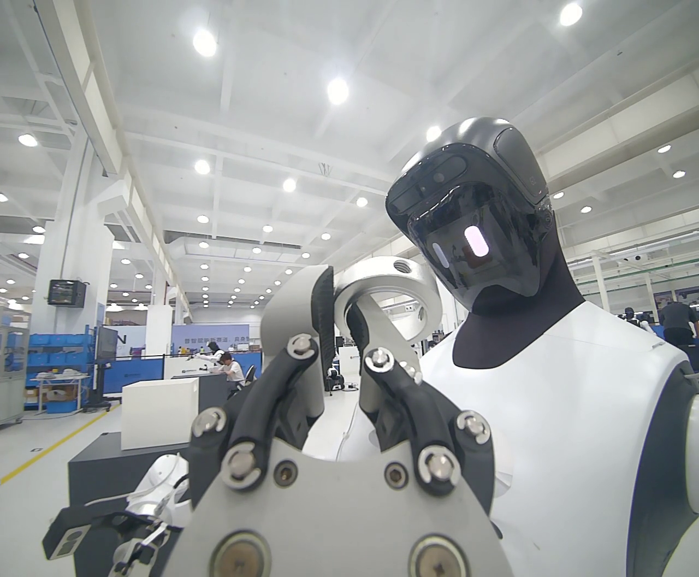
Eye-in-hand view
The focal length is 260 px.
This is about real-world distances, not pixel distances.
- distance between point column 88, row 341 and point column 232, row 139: 421 cm.
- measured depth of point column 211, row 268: 721 cm.
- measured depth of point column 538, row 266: 29 cm.
